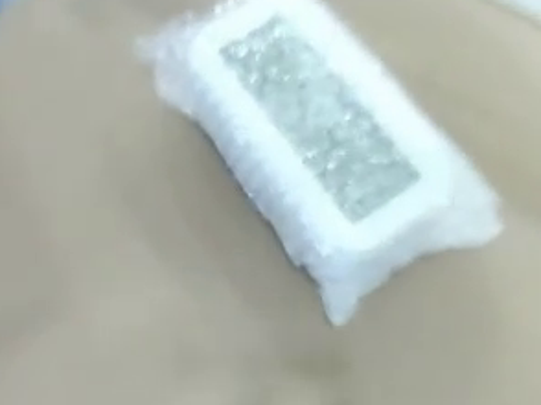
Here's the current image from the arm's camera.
The point at <503, 63> is how far from the camera, in millimeters? No need to be exact. Spell it out.
Three hundred eighty-two millimetres.
Estimate the camera's range to the point at <161, 138>. Measure in millimeters. No need to be exact. Spell it out.
Three hundred sixty-four millimetres.
Ranking the point at <431, 45> and the point at <407, 161> by distance from the camera, which comes out farther?
The point at <431, 45>.
How much distance separates the camera from the point at <179, 32>, in millimeters? No need to be exact. Spell it out.
Three hundred twenty-three millimetres.
What depth does the camera see the point at <135, 396> at, in millimeters? No need to be exact. Spell it out.
Three hundred nine millimetres.
Estimate depth: the point at <100, 210>. Measure in millimeters. No need to be exact. Spell it out.
Three hundred forty-seven millimetres.
